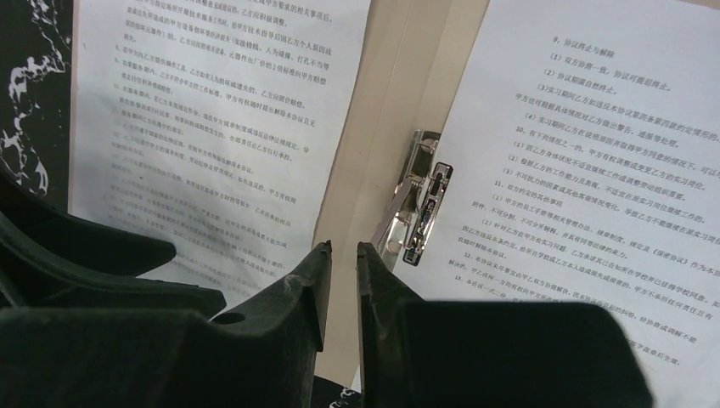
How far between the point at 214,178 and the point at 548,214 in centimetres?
22.3

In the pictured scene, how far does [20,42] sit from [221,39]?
174 millimetres

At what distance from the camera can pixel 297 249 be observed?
25.9cm

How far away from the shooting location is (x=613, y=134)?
0.650ft

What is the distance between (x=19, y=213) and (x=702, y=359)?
418 mm

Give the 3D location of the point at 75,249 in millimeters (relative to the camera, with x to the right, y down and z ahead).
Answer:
(-191, 28, 244)

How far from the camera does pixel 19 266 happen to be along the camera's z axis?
14.8 cm

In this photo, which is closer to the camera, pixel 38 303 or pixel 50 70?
pixel 38 303

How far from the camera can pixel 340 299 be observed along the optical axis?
264mm

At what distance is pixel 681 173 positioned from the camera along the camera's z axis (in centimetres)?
19.6

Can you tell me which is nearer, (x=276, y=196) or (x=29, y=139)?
(x=276, y=196)

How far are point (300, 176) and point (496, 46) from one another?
14.0cm

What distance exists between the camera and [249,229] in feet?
0.878

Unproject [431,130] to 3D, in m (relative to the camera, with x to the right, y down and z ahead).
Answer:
(0.043, -0.046, 0.221)

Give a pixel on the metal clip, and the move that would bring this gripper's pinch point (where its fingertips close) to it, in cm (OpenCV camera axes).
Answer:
(420,204), offset (4.6, -2.0, 8.3)

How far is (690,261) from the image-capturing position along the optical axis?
0.205 meters

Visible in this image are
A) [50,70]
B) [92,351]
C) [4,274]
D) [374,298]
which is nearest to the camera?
[92,351]

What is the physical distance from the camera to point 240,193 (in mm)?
262
